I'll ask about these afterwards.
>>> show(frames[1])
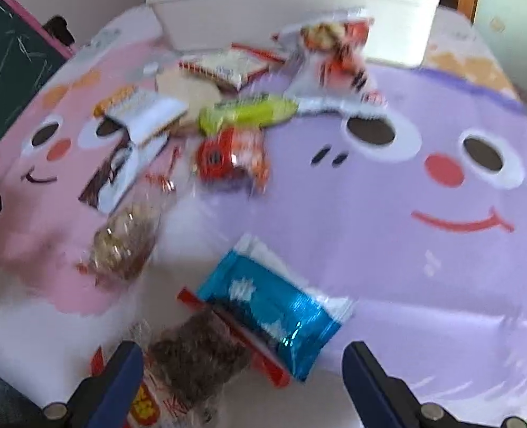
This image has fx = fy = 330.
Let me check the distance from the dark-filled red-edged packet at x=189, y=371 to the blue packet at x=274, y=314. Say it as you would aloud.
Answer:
Five centimetres.
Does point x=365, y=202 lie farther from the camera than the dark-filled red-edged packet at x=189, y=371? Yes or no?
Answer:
Yes.
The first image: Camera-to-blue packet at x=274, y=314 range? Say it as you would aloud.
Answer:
Fifteen centimetres.
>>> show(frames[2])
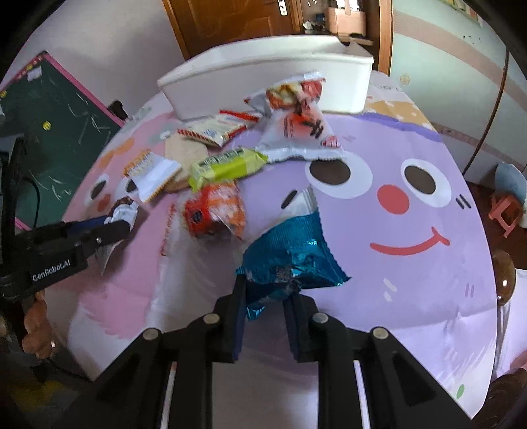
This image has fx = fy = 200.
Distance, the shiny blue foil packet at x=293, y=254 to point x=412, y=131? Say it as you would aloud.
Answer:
Twenty-six centimetres.
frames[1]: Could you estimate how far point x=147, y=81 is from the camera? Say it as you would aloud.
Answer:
Thirty-four centimetres.
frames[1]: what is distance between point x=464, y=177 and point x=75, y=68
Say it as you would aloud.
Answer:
Fifty-four centimetres.
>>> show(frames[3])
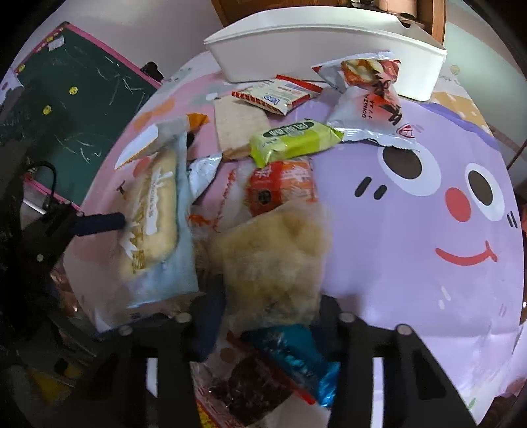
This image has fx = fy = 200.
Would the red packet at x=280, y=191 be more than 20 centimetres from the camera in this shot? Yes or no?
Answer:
No.
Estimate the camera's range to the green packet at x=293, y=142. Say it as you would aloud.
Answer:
Fourteen centimetres.
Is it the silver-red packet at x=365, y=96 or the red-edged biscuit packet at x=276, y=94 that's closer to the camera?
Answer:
The silver-red packet.
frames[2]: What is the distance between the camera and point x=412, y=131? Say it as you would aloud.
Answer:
Nineteen centimetres.
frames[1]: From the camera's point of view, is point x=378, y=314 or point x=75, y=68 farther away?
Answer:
Point x=75, y=68.
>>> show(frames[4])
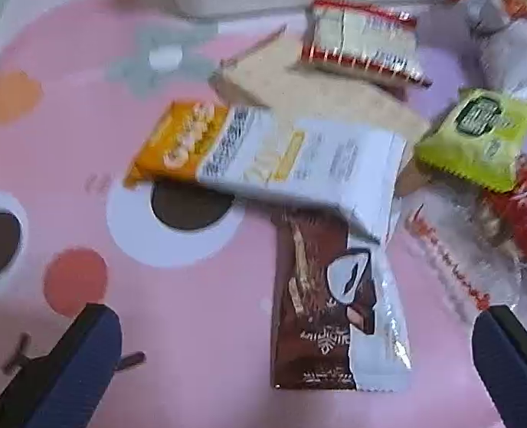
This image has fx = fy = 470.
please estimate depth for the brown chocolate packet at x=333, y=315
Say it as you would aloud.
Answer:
Eighteen centimetres.
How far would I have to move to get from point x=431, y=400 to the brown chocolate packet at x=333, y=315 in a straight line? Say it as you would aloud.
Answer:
Five centimetres.
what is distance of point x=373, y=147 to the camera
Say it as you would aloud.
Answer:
Nineteen centimetres.
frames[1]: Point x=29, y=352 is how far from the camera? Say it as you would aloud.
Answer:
Seventeen centimetres.
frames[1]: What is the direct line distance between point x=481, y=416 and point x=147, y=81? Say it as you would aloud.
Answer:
Forty-two centimetres.
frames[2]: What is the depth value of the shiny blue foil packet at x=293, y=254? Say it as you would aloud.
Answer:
Eight centimetres.
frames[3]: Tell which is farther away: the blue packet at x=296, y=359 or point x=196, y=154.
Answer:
Point x=196, y=154.
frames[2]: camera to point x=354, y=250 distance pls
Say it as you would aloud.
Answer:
Fourteen centimetres.
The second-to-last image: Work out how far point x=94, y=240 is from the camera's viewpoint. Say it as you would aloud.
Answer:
Twenty-one centimetres.
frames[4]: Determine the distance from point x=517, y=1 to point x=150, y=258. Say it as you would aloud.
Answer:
Twenty-four centimetres.
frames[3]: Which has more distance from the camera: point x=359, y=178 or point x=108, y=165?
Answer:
Point x=108, y=165.
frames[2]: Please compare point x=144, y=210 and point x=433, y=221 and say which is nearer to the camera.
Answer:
Point x=433, y=221.
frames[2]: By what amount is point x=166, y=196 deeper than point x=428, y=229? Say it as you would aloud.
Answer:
Seven centimetres.
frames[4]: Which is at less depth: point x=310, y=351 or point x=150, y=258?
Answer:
Point x=310, y=351.
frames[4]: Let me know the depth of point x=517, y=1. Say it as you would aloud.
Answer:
Twenty-two centimetres.
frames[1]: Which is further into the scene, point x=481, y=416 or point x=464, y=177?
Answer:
Point x=464, y=177.
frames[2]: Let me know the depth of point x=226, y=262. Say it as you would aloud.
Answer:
Fifteen centimetres.
